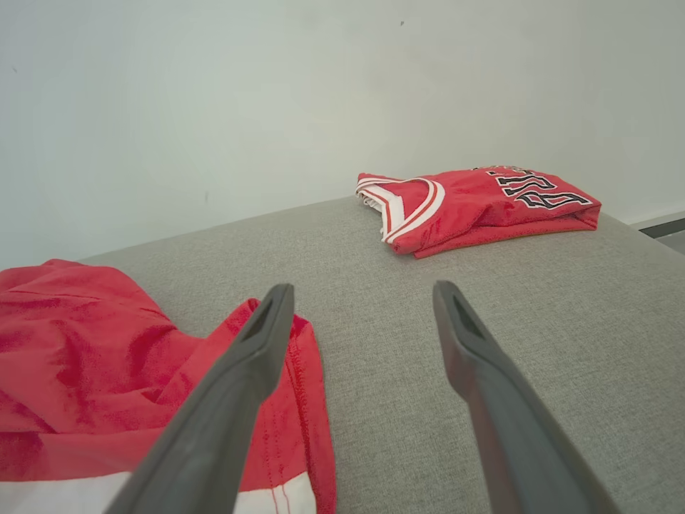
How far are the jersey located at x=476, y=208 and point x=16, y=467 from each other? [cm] around 35.1 cm
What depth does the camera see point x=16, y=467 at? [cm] around 18.2 cm
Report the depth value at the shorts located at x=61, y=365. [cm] around 20.6 cm
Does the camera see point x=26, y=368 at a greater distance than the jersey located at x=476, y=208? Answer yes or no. no
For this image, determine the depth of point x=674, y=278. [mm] around 233 mm
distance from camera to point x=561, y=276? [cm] around 25.4 cm
